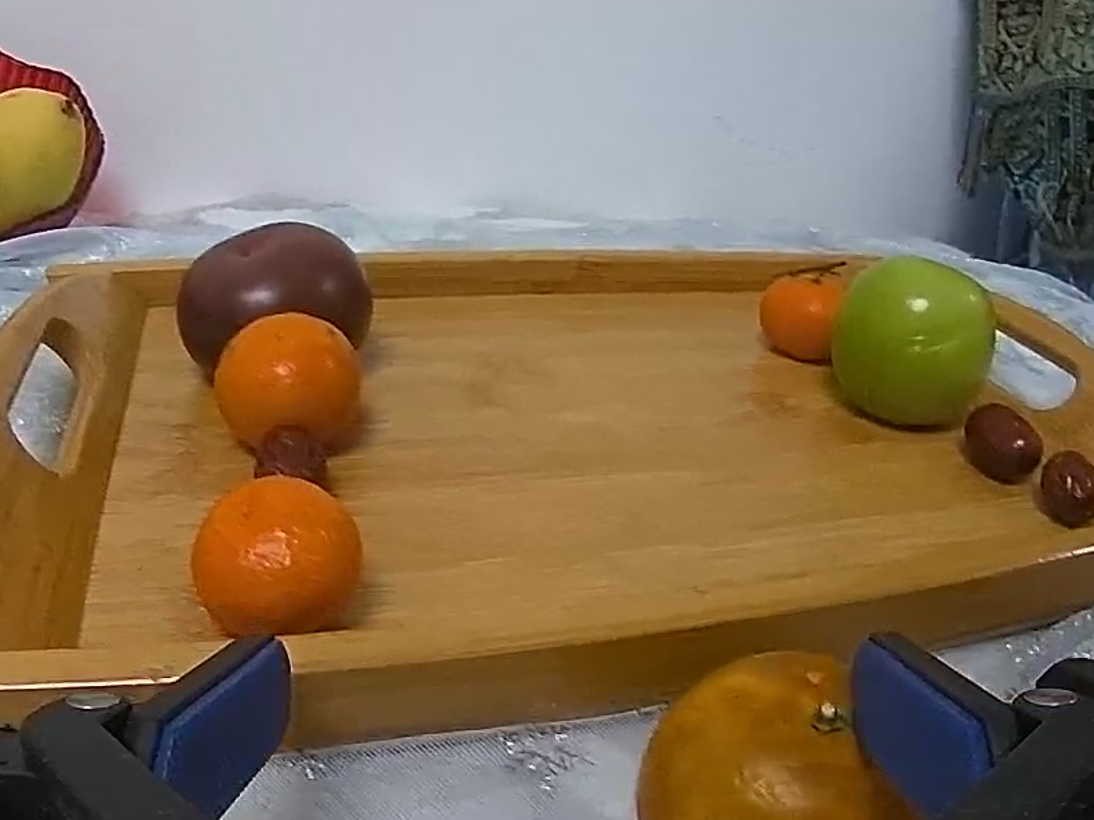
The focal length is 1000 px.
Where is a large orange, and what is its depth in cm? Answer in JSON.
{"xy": [756, 791], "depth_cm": 15.4}
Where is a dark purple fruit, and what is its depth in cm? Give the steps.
Position in the image: (276, 295)
Edge pixels: (176, 310), (365, 276)
Apparent size = sqrt((365 - 176)**2 + (310 - 276)**2) = 192 px
Actual size ~ 6.4 cm
Depth = focal length * actual size / apparent size = 1000 * 6.4 / 192 = 33.3 cm
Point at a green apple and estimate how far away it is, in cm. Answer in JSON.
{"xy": [910, 342], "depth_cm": 32.1}
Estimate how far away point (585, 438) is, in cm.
31.3
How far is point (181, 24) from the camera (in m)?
0.637
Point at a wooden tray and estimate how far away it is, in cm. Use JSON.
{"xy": [585, 496], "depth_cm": 27.9}
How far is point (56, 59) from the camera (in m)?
0.615
